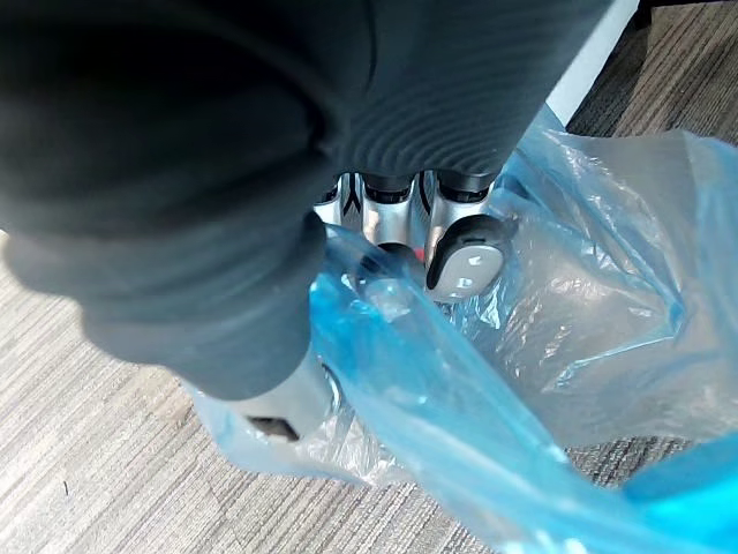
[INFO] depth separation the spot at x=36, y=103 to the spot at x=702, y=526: 2.9 in.
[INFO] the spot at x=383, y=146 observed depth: 2.8 in.
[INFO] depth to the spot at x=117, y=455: 19.6 in.
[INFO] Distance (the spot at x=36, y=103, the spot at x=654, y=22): 32.0 in.
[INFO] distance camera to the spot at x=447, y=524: 12.1 in.
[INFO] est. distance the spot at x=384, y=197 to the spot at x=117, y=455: 23.2 in.
